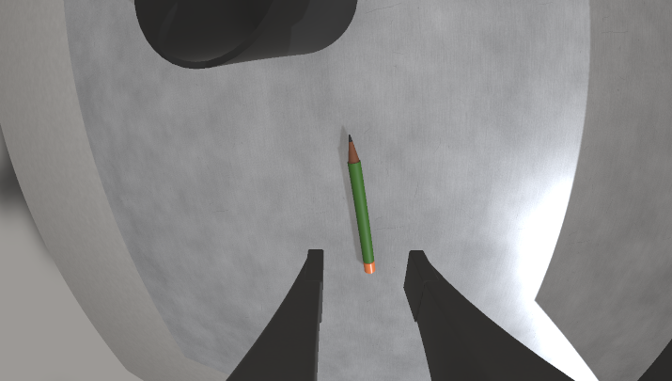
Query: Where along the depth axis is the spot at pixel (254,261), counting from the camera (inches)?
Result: 11.4 inches
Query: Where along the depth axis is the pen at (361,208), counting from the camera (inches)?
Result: 8.7 inches
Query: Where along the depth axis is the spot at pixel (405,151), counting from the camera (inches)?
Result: 8.0 inches
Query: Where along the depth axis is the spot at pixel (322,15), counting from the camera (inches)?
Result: 5.1 inches
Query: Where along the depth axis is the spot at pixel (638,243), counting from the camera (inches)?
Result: 6.7 inches
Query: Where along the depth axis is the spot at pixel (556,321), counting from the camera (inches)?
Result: 8.7 inches
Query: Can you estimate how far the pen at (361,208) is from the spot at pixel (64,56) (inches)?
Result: 95.0 inches
